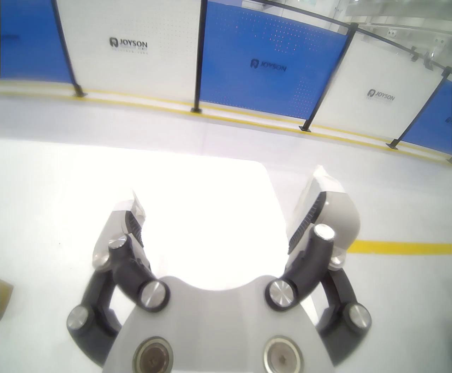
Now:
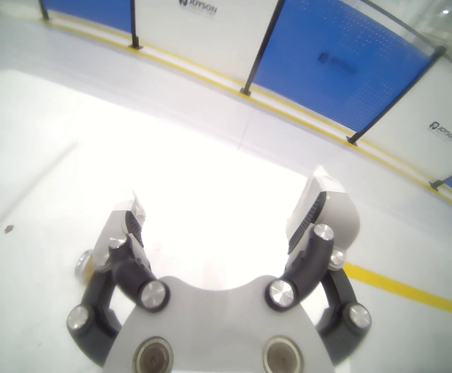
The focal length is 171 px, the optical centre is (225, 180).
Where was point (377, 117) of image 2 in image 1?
[319, 101]
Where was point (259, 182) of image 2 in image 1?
[192, 174]
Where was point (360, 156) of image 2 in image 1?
[317, 140]
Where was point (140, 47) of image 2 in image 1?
[84, 94]
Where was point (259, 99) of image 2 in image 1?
[211, 114]
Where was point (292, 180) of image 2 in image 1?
[228, 165]
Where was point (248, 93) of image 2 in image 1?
[198, 111]
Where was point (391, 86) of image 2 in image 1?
[322, 71]
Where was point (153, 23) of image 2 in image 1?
[91, 70]
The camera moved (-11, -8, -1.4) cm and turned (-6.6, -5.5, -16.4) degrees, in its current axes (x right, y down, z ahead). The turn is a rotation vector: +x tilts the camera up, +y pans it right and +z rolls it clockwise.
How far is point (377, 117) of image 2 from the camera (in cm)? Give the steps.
Match in image 1: (319, 101)
Lens distortion: too large to triangulate
Estimated depth: about 177.9 cm
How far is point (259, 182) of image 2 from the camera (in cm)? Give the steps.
Match in image 1: (192, 174)
Lens distortion: small
Without the rotation = (192, 174) rotated by (6.6, 5.5, 16.4) degrees = (214, 148)
Disparity in x = 214 - 259 = -45 px
Pixels from centre = 214 - 225 = -11 px
Depth = (focal length * move right - pixels from centre * move ahead) / disparity = (171 * (-11) - (-11) * (-1.4)) / (-45) = (-1881 - 15.4) / (-45) = -1896.4 / (-45) = 42.1 cm
